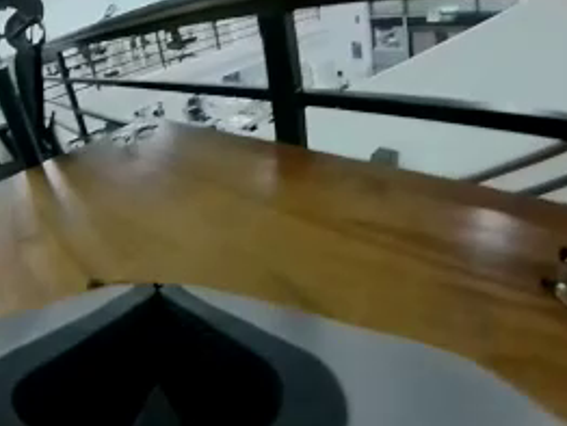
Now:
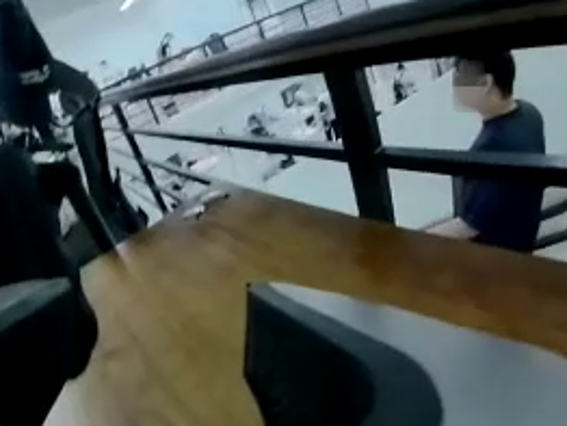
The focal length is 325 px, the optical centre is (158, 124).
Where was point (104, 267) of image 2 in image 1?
[29, 178]
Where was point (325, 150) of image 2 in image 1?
[251, 91]
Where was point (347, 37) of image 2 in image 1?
out of view
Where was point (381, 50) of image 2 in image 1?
out of view
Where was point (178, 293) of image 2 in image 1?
[99, 195]
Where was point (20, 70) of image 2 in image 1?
out of view
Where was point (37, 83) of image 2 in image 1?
out of view
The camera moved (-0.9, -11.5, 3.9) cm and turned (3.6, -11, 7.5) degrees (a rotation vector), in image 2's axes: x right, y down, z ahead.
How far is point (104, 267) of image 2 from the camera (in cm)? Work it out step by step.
In image 1: (29, 178)
Lens distortion: too large to triangulate
Depth by eye ≈ 65.3 cm
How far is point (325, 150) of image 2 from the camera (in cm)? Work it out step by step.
In image 1: (251, 91)
Lens distortion: too large to triangulate
Depth by eye ≈ 59.6 cm
